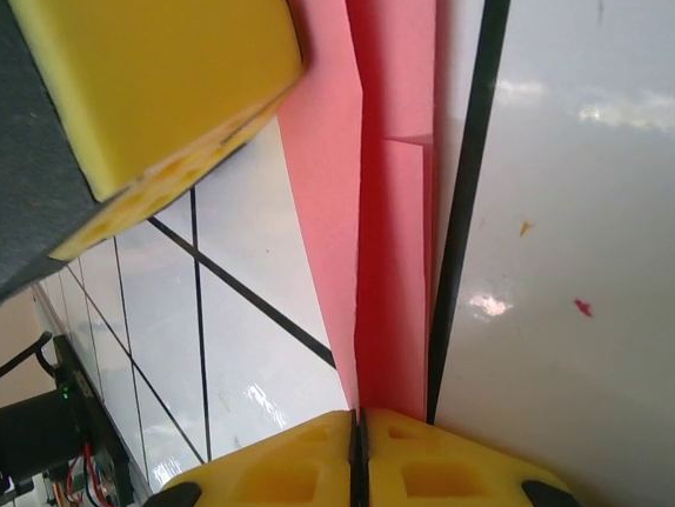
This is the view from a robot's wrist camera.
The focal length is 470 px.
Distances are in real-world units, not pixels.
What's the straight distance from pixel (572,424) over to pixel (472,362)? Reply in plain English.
Straight-line distance, pixel (572,424) to pixel (472,362): 1.7 cm.
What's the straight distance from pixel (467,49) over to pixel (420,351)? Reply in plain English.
Straight-line distance, pixel (467,49) to pixel (420,351): 4.8 cm.
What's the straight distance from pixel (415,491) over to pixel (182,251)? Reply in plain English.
Straight-line distance, pixel (415,491) to pixel (182,251): 12.2 cm.
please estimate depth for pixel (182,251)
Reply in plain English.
Pixel (182,251) has a depth from the camera of 16.6 cm.
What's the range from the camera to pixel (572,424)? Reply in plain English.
Seen from the camera, pixel (572,424) lies at a depth of 6.3 cm.
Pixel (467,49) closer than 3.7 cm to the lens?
no
